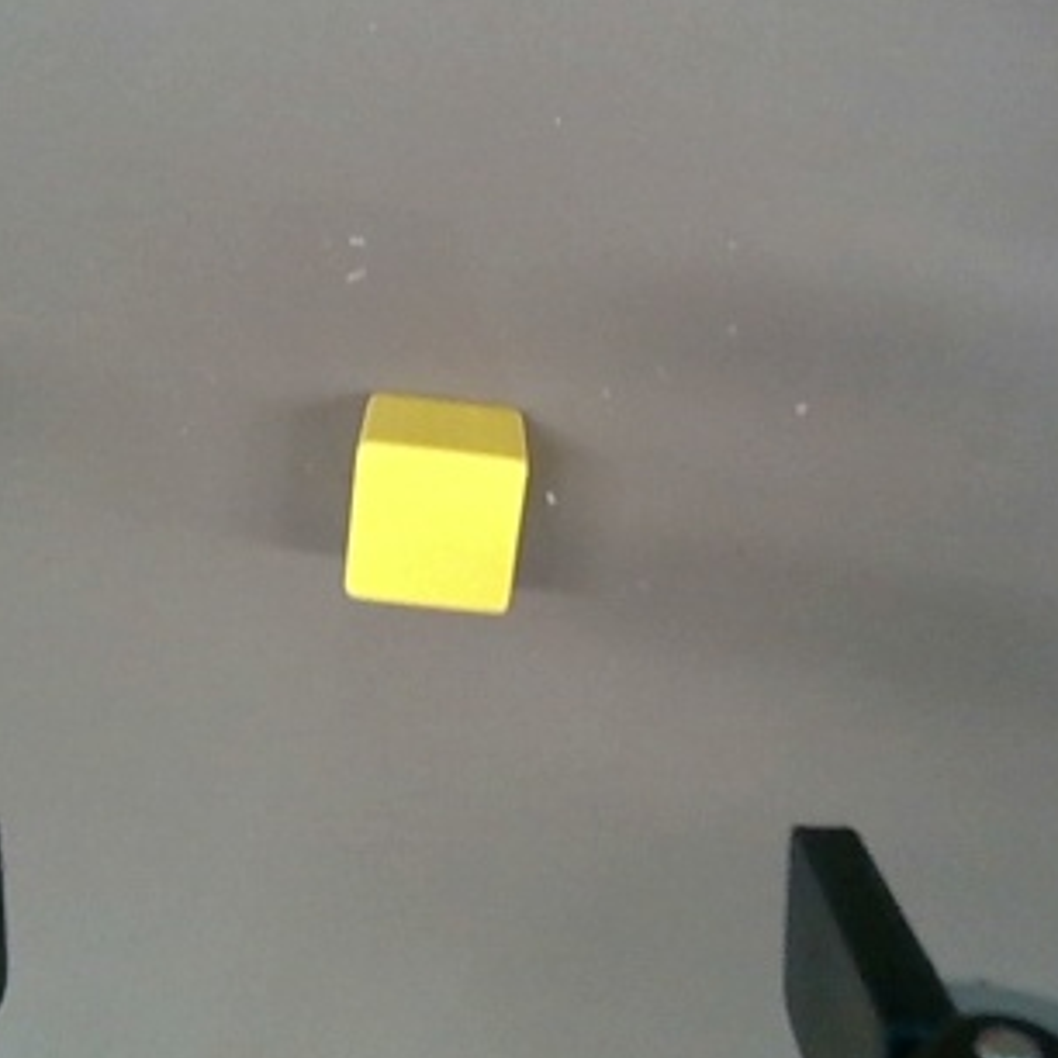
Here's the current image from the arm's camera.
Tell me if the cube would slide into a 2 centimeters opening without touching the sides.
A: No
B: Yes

A

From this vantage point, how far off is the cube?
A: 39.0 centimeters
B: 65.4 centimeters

A

